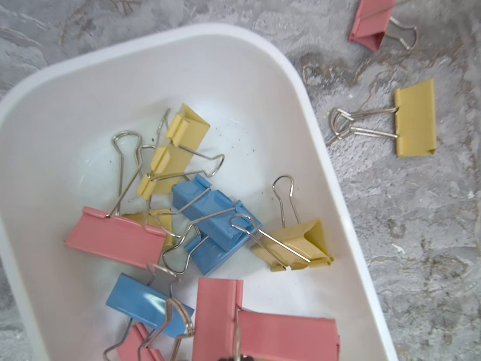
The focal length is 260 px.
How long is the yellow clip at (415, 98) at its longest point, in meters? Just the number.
0.051

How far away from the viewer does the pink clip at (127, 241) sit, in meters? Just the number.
0.153

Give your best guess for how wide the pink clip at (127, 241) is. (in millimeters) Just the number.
24

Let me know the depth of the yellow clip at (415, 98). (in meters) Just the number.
0.198

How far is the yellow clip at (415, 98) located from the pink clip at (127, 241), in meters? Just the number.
0.229

